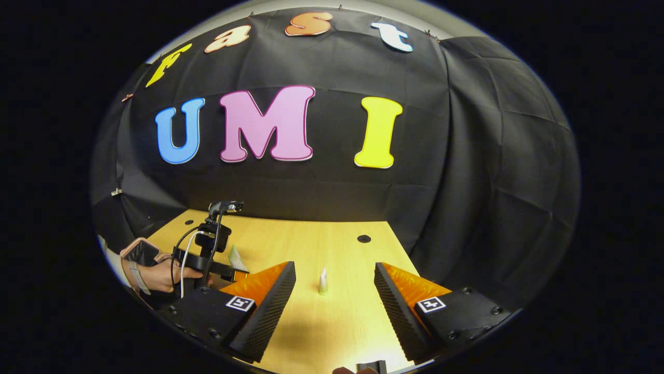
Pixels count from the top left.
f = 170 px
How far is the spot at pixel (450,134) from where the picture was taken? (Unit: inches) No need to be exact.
The camera is 23 inches from the spot at pixel (450,134).
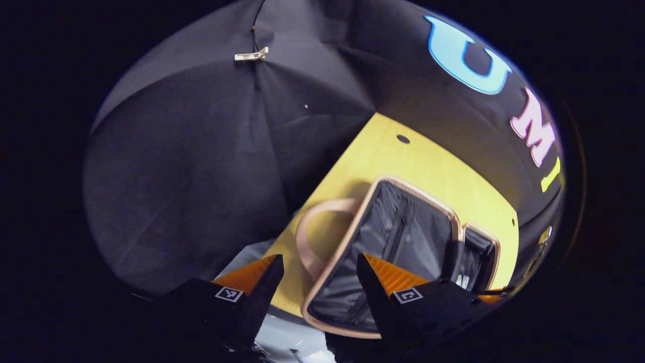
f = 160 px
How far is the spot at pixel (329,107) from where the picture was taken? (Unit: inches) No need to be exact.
The camera is 19 inches from the spot at pixel (329,107).
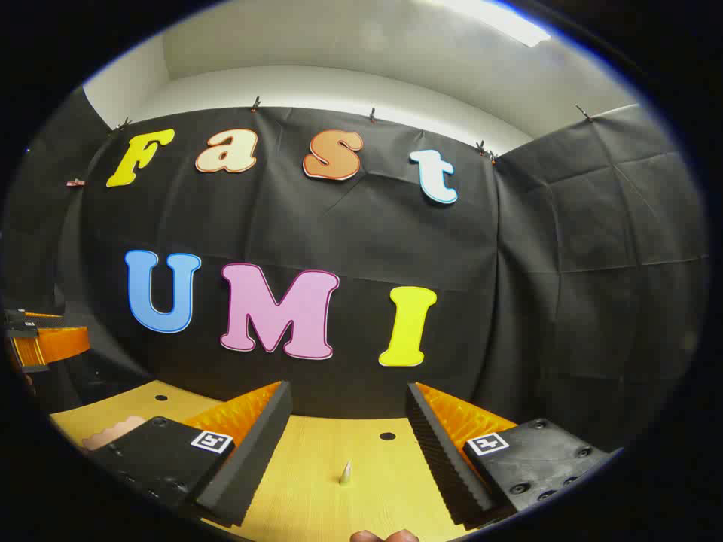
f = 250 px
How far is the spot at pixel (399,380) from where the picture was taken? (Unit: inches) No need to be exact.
The camera is 29 inches from the spot at pixel (399,380).
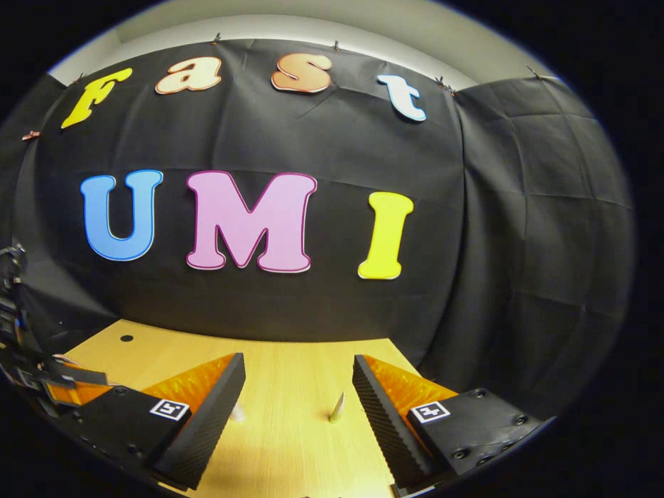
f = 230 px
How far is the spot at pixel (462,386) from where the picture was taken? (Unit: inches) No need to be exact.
The camera is 26 inches from the spot at pixel (462,386).
